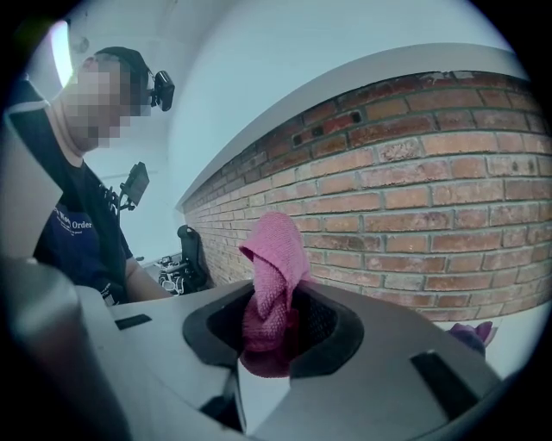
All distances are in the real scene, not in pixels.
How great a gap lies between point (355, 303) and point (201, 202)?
142.9 centimetres

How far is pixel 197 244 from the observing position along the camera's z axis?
1502 millimetres

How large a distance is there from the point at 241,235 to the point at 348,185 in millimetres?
636

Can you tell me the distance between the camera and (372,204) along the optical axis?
0.995 ft

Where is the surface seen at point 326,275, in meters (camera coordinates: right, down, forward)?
(0.190, 0.209, 0.433)

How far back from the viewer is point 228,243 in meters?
0.929

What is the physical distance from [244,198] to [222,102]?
19.10 inches

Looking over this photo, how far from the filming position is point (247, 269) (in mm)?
814

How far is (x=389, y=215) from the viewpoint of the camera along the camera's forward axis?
276mm

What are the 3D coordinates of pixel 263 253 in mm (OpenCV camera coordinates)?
(-8, 25, 87)

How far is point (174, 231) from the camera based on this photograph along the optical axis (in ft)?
6.715

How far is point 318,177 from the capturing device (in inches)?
15.60

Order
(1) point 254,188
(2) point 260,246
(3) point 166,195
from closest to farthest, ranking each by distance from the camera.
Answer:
(2) point 260,246 → (1) point 254,188 → (3) point 166,195

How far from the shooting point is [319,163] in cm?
38.2

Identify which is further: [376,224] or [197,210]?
[197,210]

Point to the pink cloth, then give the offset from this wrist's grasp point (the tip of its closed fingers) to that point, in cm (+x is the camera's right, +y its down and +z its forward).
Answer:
(276,268), offset (0.8, -1.9, -2.2)

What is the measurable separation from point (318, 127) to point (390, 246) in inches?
16.27

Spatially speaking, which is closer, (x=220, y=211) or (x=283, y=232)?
(x=283, y=232)
